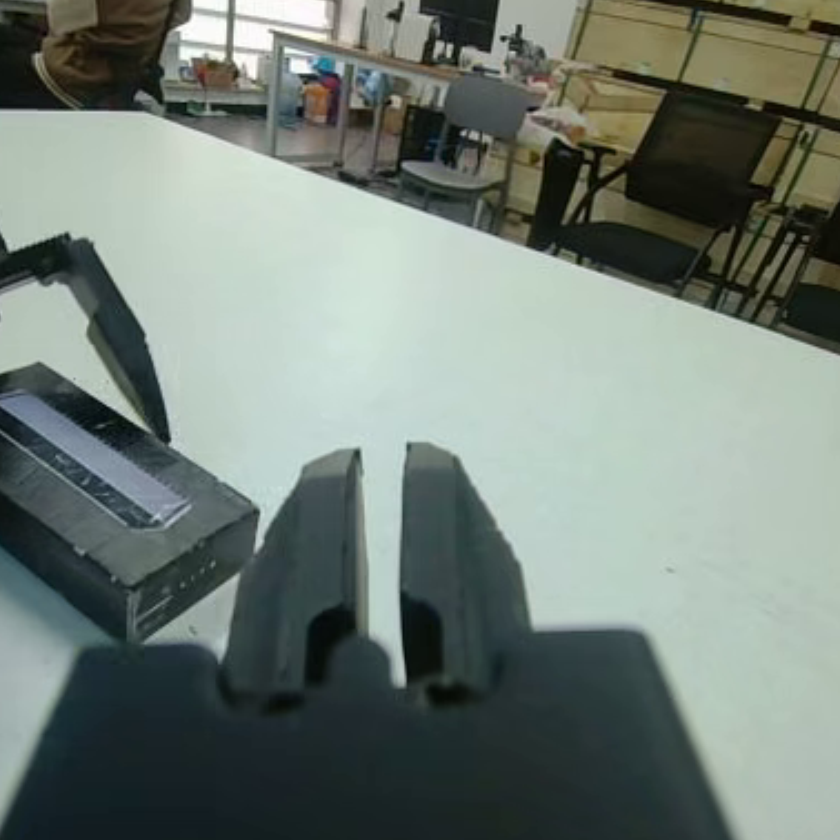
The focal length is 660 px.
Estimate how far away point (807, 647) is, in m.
0.248
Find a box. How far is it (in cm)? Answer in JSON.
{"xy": [94, 505], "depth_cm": 20.2}
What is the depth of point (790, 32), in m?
2.316
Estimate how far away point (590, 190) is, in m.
2.448
